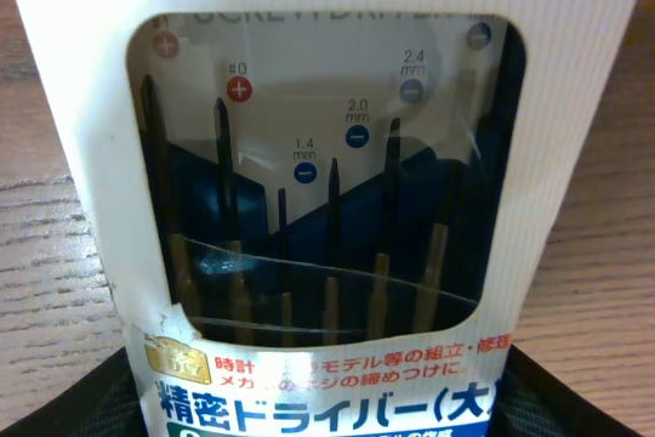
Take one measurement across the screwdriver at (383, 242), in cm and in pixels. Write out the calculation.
True size ≈ 3.6 cm
Endpoints: (374, 338), (396, 118)
Apparent size = √((396 - 374)² + (338 - 118)²) = 221 px
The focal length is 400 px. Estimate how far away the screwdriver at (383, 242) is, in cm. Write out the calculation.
Depth = focal length · true size / apparent size = 400 · 3.6 / 221 = 6.5 cm
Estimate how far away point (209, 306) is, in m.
0.07
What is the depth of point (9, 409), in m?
0.11
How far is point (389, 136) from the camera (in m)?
0.06
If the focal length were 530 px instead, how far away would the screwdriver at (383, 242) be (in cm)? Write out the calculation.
Depth = focal length · true size / apparent size = 530 · 3.6 / 221 = 8.6 cm
